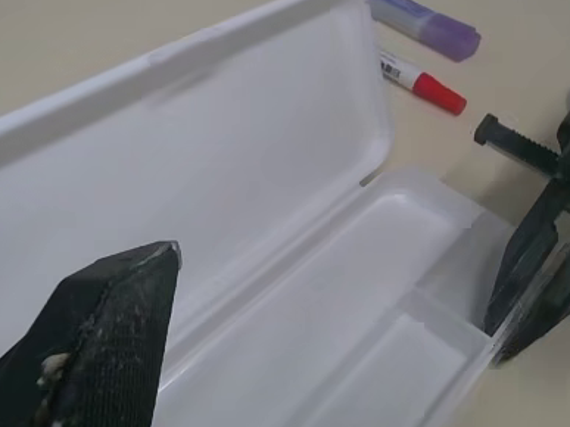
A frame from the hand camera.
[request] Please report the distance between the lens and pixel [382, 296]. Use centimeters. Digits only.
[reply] 24
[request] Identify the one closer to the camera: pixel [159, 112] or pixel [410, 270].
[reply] pixel [159, 112]
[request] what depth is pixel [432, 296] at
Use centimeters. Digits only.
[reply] 24
